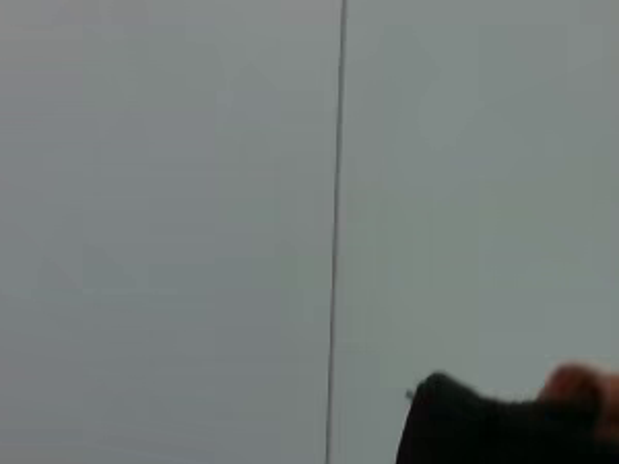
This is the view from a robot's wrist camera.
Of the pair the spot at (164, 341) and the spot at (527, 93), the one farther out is the spot at (527, 93).
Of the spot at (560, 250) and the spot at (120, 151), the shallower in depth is the spot at (120, 151).
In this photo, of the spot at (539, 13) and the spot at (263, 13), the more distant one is the spot at (539, 13).
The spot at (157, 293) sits 21.1 inches from the camera.
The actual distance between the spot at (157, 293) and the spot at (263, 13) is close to 5.4 inches.
